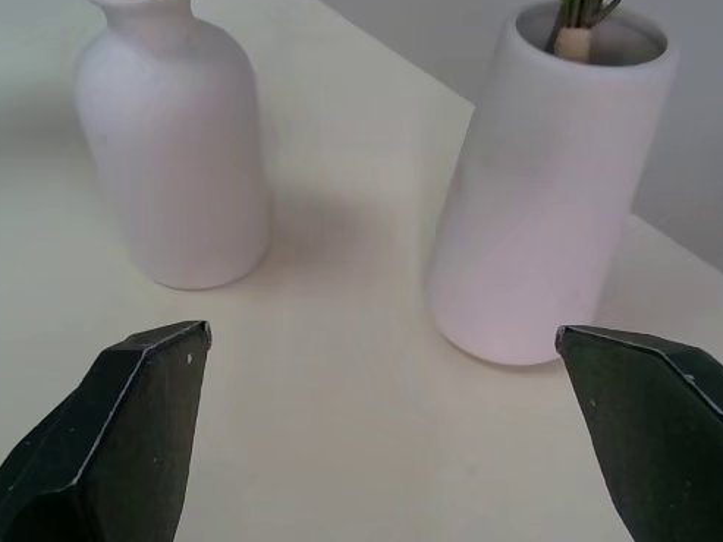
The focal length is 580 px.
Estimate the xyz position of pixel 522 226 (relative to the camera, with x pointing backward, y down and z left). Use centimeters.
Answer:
(-22.3, -1.7, -6.1)

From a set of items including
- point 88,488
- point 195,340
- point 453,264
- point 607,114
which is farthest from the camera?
point 453,264

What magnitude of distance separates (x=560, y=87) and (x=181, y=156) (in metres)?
0.146

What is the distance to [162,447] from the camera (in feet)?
0.247

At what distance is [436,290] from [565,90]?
106 millimetres

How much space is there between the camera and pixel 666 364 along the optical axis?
0.075m

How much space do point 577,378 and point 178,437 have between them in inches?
2.56

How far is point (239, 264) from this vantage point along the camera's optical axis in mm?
291

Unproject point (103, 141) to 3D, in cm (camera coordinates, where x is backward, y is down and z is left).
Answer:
(-23.8, -5.4, 10.8)

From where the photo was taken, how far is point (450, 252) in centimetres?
25.0

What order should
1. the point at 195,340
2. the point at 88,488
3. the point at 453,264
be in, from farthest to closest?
1. the point at 453,264
2. the point at 195,340
3. the point at 88,488

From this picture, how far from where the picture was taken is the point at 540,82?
19.3cm

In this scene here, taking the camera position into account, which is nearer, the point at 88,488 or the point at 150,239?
the point at 88,488

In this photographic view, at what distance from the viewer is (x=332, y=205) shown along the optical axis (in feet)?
1.139

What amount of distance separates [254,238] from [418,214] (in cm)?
10.6

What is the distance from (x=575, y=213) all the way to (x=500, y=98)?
51 millimetres

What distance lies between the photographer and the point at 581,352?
0.317 ft

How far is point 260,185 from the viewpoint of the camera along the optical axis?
0.915 feet

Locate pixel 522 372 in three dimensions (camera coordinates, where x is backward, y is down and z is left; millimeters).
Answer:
(-274, 48, -75)

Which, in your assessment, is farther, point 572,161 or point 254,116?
point 254,116

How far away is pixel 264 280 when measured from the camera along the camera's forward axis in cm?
30.4

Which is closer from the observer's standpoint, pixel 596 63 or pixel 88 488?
pixel 88 488

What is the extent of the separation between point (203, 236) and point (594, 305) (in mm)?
187
